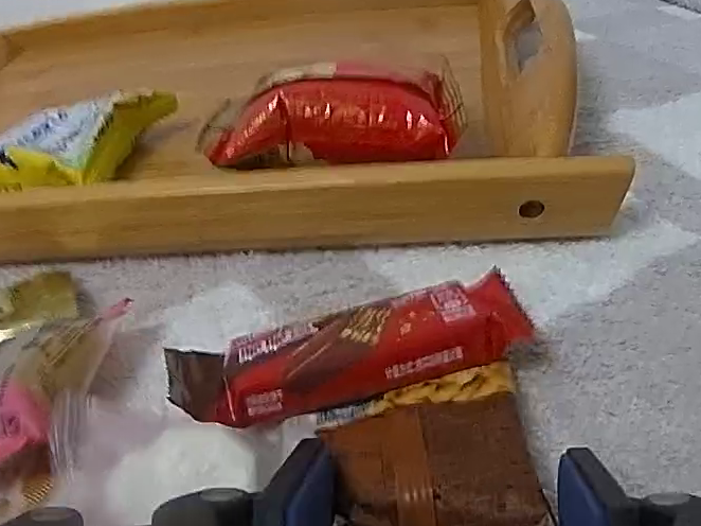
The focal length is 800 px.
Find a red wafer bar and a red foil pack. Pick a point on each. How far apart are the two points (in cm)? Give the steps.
Red wafer bar: at (347, 356), depth ≈ 18.6 cm
Red foil pack: at (329, 112), depth ≈ 25.1 cm
Offset in the image plane ≈ 7.2 cm
Depth offset = 25.1 − 18.6 = 6.5 cm
Total distance = √(offset in the image plane² + depth offset²) = √(7.2² + 6.5²) = 9.7 cm
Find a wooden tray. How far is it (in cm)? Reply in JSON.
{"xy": [518, 108], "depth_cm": 28.3}
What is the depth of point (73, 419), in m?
0.17
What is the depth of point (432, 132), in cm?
24.9
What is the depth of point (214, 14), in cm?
44.4
